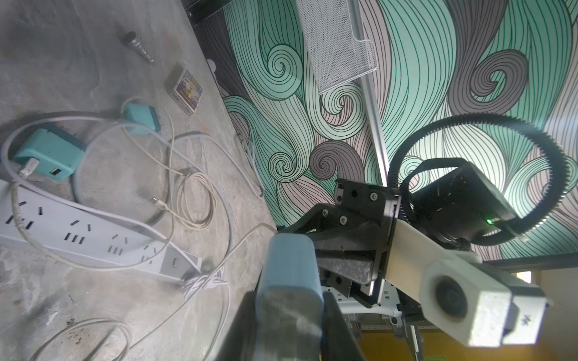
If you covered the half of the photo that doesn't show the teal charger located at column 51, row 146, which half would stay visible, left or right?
left
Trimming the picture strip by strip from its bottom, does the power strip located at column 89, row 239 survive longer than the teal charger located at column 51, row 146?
no
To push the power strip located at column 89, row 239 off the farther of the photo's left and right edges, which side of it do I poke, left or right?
left
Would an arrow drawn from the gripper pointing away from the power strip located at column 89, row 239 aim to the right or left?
right
